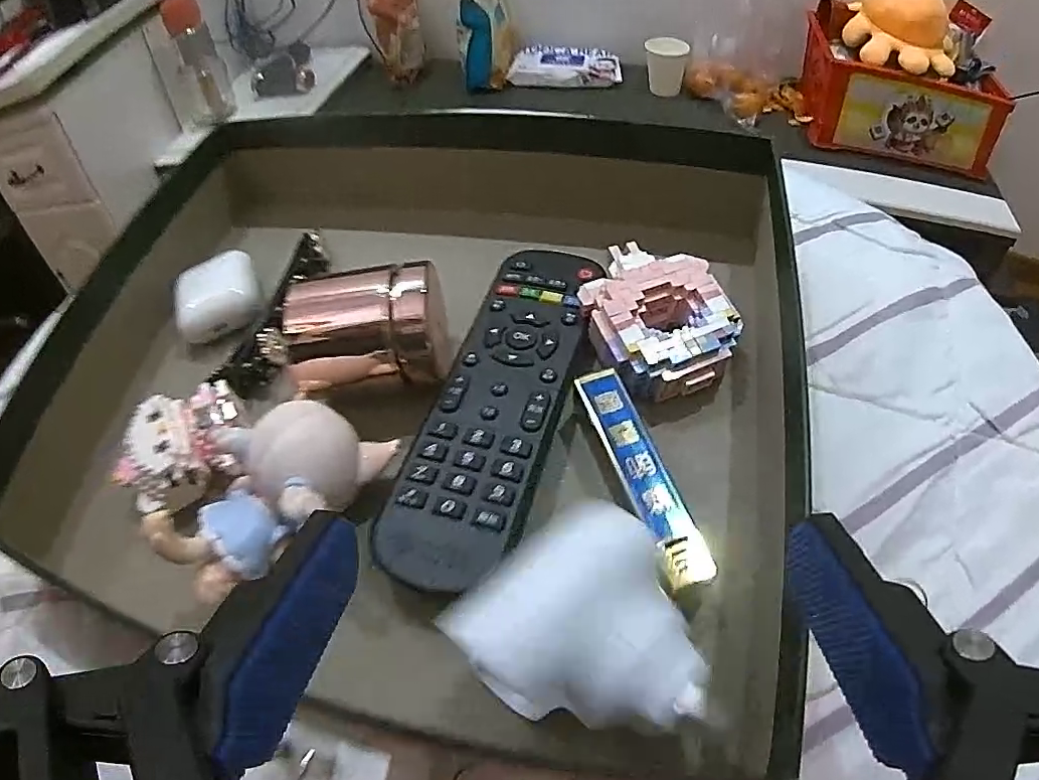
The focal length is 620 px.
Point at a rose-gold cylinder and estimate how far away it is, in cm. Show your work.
Pixel: (377, 323)
Edge pixels: (357, 271), (370, 380)
Apparent size = sqrt((370 - 357)**2 + (380 - 271)**2) = 110 px
Real size ~ 3.8 cm
Distance = focal length * real size / apparent size = 620 * 3.8 / 110 = 21.4 cm
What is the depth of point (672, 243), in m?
0.27
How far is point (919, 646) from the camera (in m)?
0.07
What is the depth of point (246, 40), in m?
1.06
